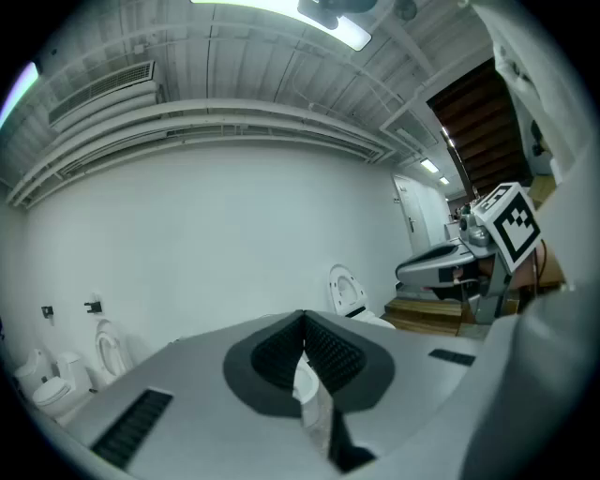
What's the range from the camera to the surface at 342,292, in feet?
4.3 ft

How far off is the surface at 313,142 from whoever took this picture, in feet?
5.3 ft

Is it the surface at 183,317 or the surface at 425,310 that's closer to the camera?
The surface at 183,317

